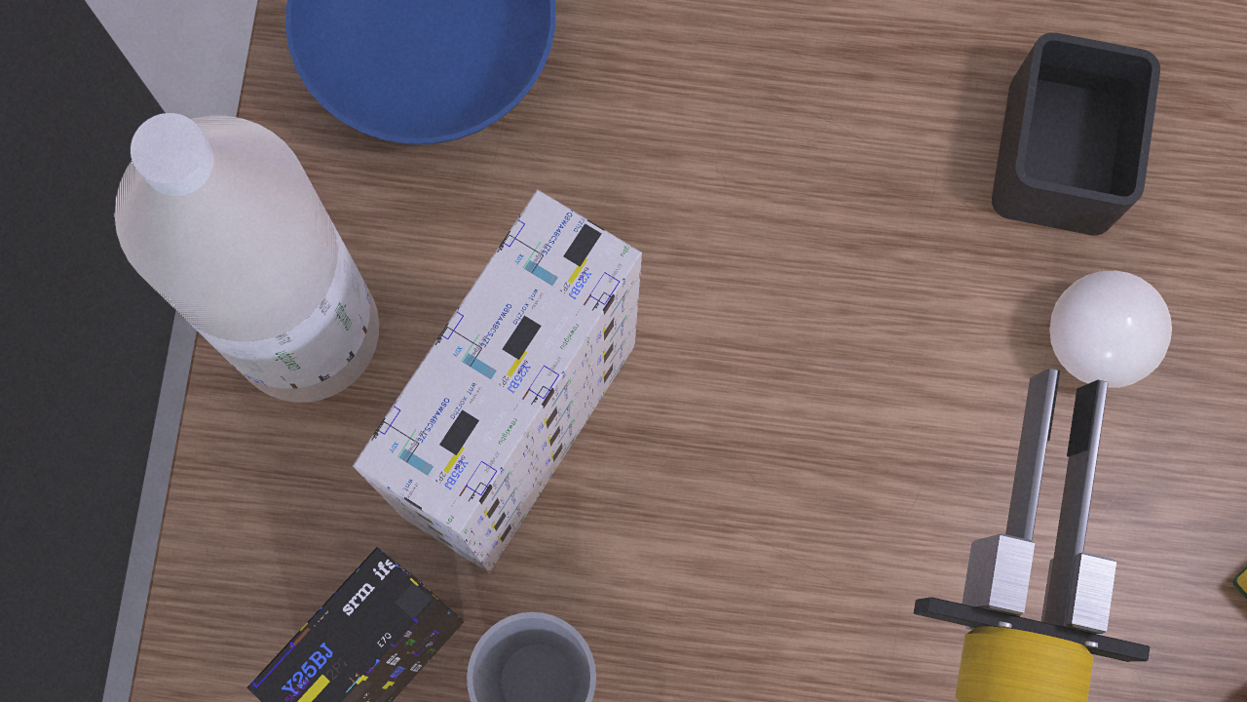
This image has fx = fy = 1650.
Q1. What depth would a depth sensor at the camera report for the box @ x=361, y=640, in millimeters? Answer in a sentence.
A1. The distance between the lens and the box @ x=361, y=640 is 764 mm.

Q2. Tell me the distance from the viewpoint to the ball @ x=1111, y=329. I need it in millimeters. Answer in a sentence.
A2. The ball @ x=1111, y=329 has a depth from the camera of 909 mm.

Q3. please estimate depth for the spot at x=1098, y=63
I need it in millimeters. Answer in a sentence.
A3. The depth at the spot at x=1098, y=63 is 970 mm.

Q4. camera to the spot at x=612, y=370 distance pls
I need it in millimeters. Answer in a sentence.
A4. Looking through the camera, the spot at x=612, y=370 is about 934 mm away.

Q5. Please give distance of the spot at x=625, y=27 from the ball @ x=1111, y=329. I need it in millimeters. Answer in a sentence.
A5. The spot at x=625, y=27 and the ball @ x=1111, y=329 sit about 342 mm from each other.

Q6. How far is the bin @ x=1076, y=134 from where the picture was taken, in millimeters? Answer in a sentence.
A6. The depth of the bin @ x=1076, y=134 is 1000 mm.

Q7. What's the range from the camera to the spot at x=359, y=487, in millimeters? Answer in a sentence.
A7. The spot at x=359, y=487 sits 950 mm from the camera.

